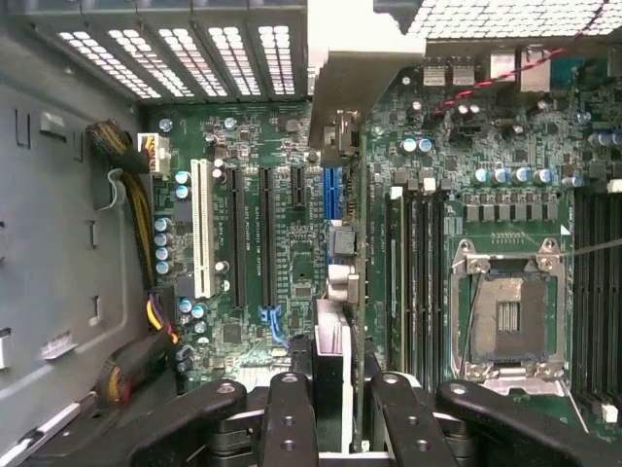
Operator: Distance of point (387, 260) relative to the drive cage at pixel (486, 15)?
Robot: about 14.4 centimeters
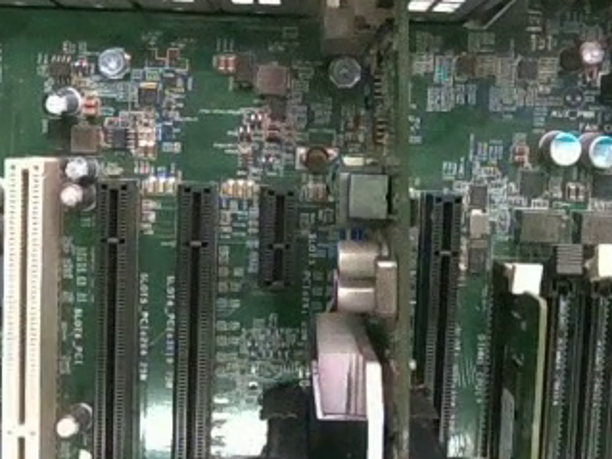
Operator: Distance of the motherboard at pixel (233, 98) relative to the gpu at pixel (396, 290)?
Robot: about 8.5 centimeters
